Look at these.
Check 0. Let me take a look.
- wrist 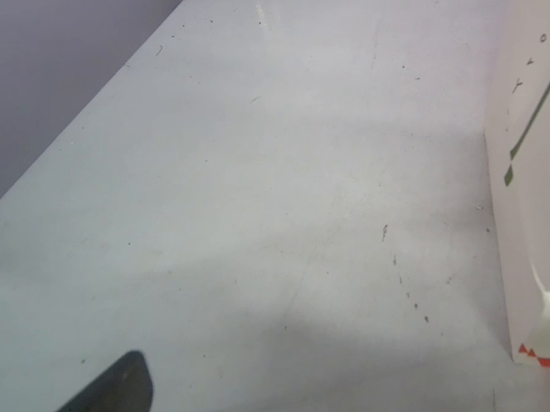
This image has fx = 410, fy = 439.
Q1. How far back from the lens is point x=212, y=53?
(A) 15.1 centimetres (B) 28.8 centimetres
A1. B

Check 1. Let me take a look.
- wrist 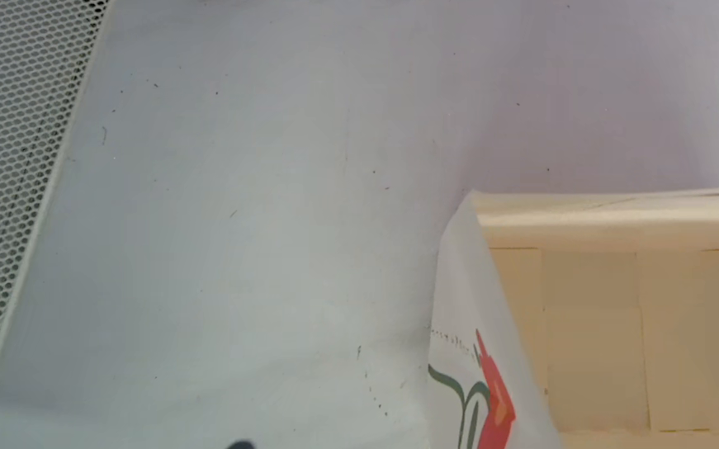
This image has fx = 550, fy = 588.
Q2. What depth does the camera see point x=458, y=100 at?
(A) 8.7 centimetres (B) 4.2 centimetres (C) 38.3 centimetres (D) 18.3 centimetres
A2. C

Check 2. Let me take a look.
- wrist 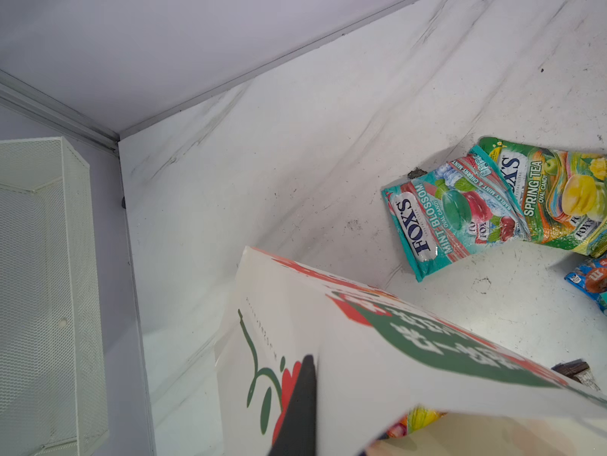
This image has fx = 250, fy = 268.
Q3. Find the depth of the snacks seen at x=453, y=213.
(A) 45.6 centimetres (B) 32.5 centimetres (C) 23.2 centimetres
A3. B

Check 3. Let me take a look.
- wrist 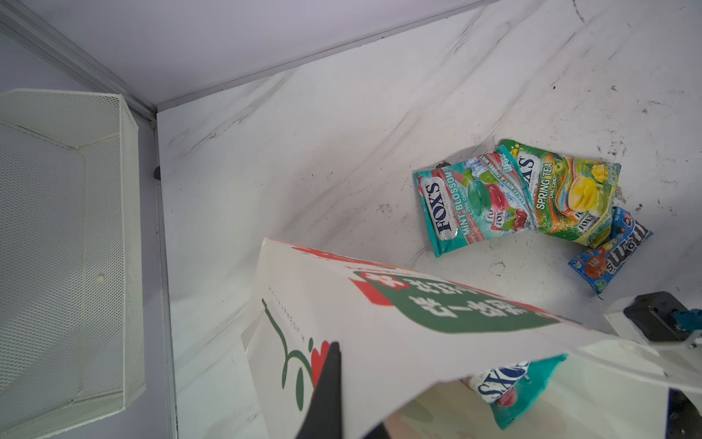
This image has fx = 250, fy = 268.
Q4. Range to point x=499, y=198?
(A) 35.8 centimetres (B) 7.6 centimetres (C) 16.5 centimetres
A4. A

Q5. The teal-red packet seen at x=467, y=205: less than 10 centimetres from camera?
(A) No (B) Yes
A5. A

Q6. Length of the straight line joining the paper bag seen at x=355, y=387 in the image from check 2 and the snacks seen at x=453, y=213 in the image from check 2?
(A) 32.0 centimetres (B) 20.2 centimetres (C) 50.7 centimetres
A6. A

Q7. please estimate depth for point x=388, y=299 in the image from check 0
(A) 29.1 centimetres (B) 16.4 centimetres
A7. B

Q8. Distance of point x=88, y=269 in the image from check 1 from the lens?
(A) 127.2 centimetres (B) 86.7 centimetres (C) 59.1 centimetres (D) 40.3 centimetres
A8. D

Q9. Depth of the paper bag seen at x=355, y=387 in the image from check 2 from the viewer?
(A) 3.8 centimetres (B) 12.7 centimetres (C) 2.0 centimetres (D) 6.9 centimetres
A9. D

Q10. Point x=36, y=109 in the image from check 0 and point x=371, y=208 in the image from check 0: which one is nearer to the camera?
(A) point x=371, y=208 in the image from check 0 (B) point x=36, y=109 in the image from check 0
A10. A

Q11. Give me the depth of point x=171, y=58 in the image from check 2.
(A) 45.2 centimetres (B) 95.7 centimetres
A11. A

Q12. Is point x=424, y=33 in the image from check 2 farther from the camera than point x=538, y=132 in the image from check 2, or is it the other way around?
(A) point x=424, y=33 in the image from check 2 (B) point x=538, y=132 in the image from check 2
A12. A

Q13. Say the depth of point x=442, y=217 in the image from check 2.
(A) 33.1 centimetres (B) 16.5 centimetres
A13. A

